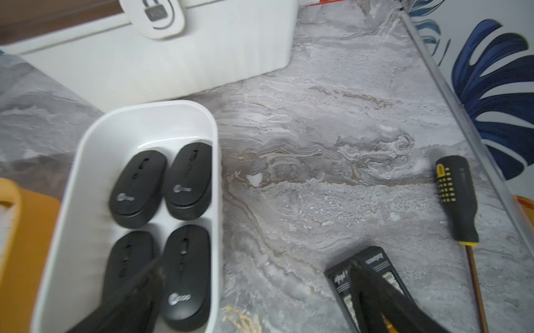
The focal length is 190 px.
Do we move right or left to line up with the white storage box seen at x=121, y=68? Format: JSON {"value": "left"}
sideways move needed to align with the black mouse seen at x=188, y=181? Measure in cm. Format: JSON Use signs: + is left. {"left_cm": 9}
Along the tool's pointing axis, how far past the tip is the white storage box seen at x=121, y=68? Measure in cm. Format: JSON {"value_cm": 19}
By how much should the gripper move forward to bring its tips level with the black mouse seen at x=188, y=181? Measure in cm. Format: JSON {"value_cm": 13}
